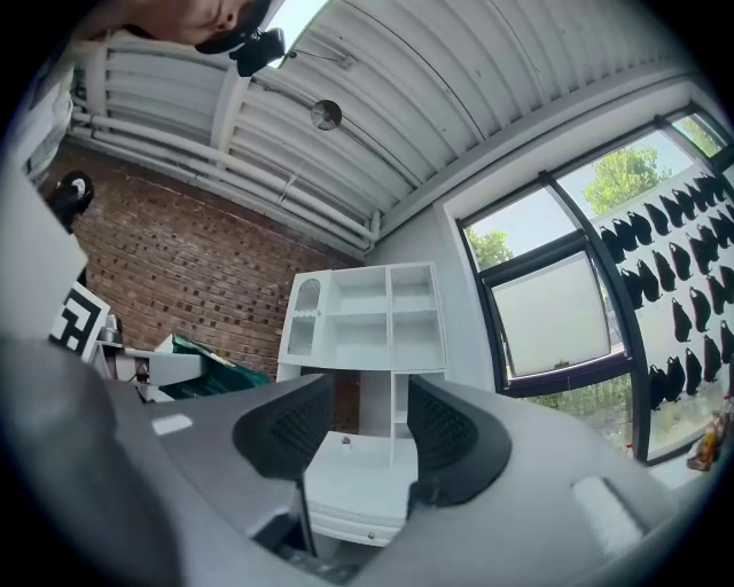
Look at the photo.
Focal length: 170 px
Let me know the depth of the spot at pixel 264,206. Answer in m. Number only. 1.33
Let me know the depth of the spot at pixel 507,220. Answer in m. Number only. 1.22
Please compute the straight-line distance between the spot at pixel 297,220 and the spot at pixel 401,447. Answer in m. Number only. 1.94
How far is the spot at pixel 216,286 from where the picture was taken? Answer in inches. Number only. 40
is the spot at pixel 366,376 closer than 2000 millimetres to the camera Yep.
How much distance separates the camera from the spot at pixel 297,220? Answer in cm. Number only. 151
